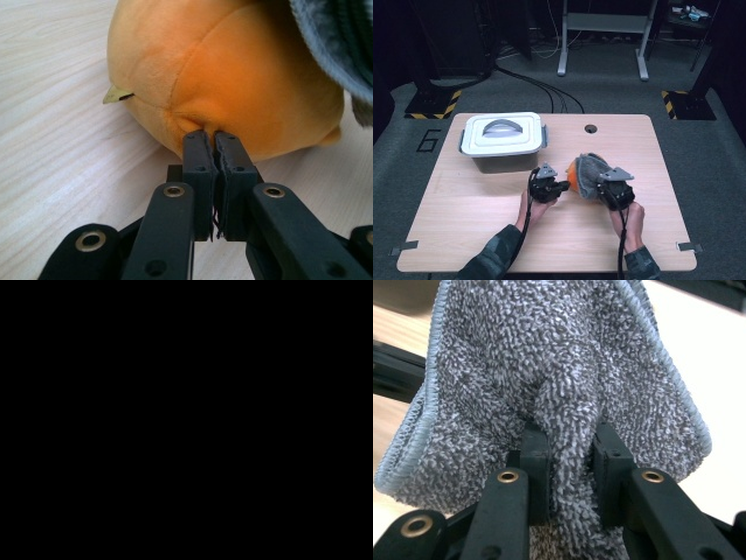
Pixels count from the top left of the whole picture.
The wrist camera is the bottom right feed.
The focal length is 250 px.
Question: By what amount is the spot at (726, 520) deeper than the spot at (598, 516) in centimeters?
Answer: 12.7 centimeters

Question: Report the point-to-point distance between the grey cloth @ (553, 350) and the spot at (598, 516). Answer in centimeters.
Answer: 6.1 centimeters

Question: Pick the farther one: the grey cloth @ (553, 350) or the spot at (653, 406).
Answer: the spot at (653, 406)

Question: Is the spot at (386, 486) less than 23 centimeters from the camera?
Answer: yes

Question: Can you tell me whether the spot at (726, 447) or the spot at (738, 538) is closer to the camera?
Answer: the spot at (738, 538)

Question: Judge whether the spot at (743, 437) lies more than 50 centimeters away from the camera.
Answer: no

